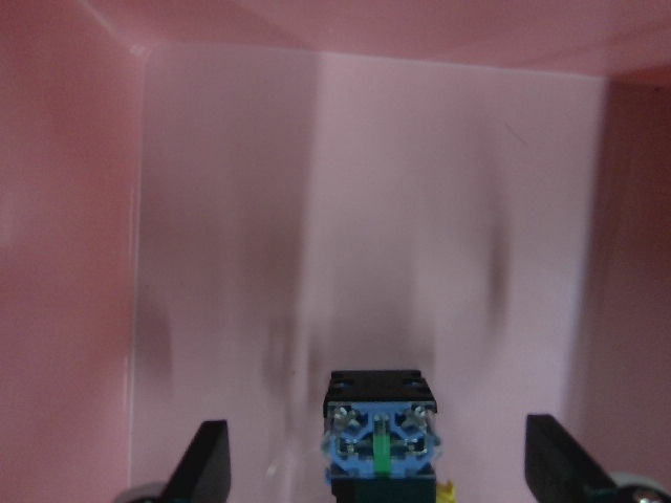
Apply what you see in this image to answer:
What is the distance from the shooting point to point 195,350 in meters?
0.174

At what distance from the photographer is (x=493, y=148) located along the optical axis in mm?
167

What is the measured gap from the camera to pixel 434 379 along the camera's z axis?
0.177m

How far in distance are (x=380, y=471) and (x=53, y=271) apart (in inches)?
4.34

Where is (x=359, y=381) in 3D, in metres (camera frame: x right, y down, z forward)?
(0.008, 0.044, 0.165)

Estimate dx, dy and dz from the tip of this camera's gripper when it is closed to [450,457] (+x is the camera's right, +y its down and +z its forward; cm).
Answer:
(3.0, 1.8, 2.0)

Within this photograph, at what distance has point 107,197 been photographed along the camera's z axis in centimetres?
15.3

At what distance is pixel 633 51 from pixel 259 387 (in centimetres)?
16.1

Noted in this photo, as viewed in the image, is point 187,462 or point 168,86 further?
point 168,86

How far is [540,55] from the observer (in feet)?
0.497

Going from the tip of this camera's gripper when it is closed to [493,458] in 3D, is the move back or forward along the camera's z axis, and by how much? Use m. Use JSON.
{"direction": "forward", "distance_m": 0.020}

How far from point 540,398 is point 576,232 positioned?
2.44 inches

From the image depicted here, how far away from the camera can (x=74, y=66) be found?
133 millimetres

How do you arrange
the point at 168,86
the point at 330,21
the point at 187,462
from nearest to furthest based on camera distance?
the point at 187,462
the point at 330,21
the point at 168,86

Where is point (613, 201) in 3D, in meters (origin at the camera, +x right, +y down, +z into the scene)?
(0.096, -0.018, 0.169)

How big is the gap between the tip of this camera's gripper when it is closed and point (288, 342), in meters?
0.042

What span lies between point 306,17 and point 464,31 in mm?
46

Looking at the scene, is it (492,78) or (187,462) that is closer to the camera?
(187,462)

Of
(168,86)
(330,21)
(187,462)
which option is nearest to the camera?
(187,462)

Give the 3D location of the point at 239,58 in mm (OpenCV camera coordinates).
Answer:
(-33, -65, 163)

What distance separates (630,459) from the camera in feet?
0.594

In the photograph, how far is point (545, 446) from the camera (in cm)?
13.1

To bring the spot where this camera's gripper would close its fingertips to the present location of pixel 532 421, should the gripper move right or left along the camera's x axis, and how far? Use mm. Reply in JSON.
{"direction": "right", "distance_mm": 44}

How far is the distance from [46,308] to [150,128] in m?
0.068

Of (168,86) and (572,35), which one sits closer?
(572,35)

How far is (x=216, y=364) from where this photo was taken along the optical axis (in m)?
0.175

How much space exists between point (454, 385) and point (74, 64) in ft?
0.520
